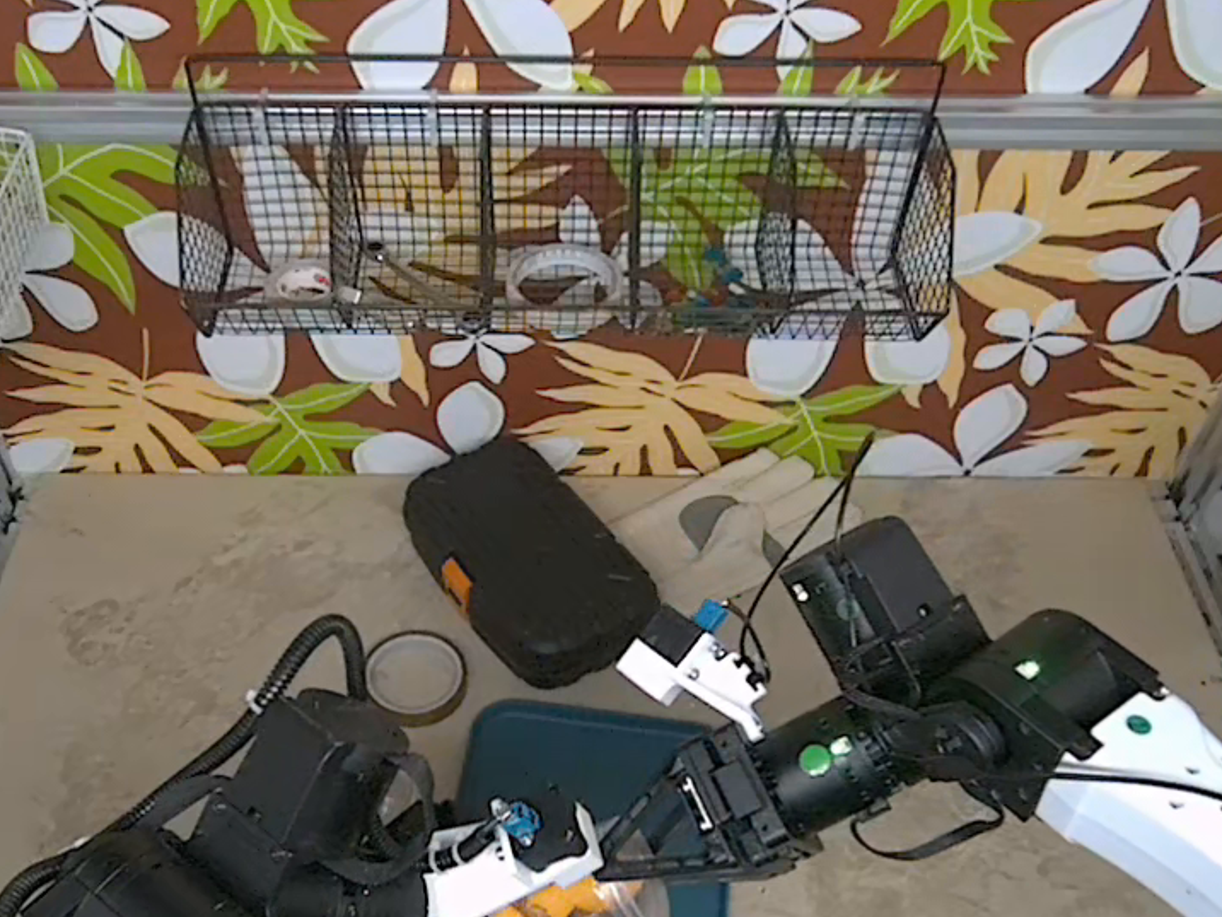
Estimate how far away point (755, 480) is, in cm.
123.5
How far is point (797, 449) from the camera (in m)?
1.242
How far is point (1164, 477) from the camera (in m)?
1.267
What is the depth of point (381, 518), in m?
1.212
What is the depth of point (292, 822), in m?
0.534
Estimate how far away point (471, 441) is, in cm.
121.1
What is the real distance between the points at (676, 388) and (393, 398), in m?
0.271
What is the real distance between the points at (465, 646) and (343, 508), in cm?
21.8
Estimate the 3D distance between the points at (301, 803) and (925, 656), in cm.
29.4
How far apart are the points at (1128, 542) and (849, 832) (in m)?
0.757
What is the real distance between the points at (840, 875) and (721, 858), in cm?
40.7
